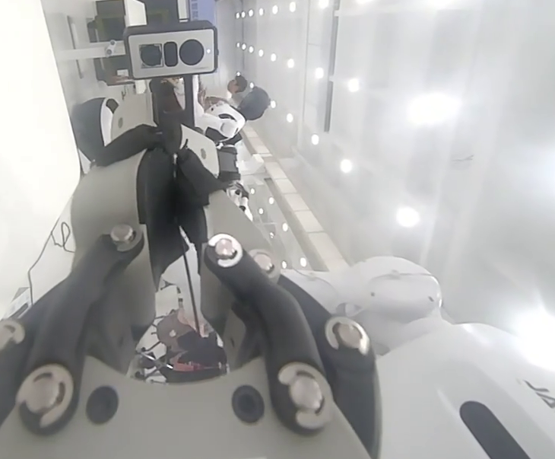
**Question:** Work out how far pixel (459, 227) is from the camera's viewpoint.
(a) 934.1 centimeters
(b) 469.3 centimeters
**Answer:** (b)

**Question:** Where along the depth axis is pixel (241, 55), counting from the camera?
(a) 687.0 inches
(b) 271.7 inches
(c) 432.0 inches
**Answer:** (b)

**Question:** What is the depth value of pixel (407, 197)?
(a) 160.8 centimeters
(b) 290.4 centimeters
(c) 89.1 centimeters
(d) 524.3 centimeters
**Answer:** (d)

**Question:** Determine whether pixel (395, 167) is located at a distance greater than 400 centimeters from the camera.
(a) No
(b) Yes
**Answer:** (b)

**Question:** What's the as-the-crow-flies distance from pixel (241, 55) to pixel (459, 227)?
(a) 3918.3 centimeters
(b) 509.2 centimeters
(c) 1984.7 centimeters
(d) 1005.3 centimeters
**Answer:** (b)

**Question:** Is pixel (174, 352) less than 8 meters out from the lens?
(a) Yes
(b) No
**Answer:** (a)

